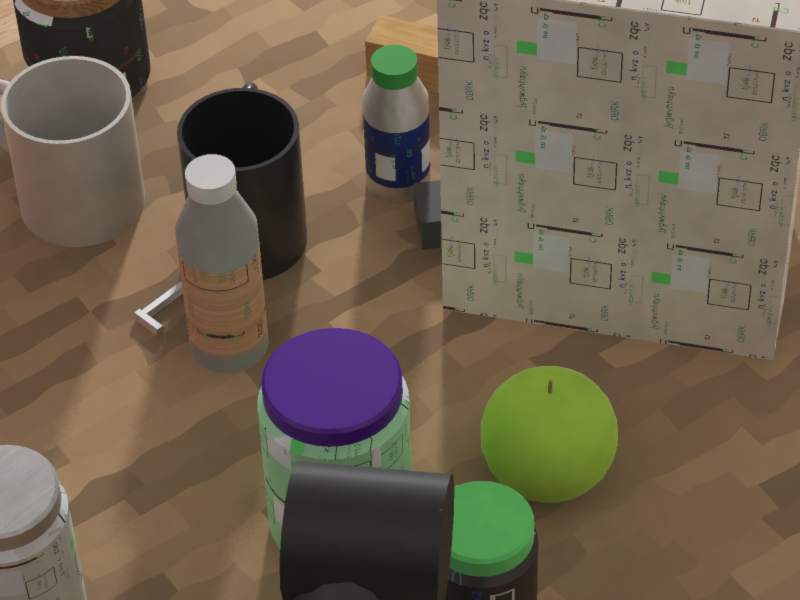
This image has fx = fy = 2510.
Query: How far does the surface at (203, 283) lie from the point of view of this shot? Round it. Say it as you would aloud.
Result: One hundred fifty-four centimetres.
Query: quick check: the jar seen at (492, 544) or the bottle seen at (395, 126) closer to cam?
Result: The jar.
Query: I'd like to know the distance between the mug seen at (250, 141) and the bottle seen at (395, 126). Round it. Say it as you would aloud.
Result: Ten centimetres.
Query: Say how far the surface at (511, 380) is from the surface at (605, 239). Round it. Say it as you would aloud.
Result: Twelve centimetres.
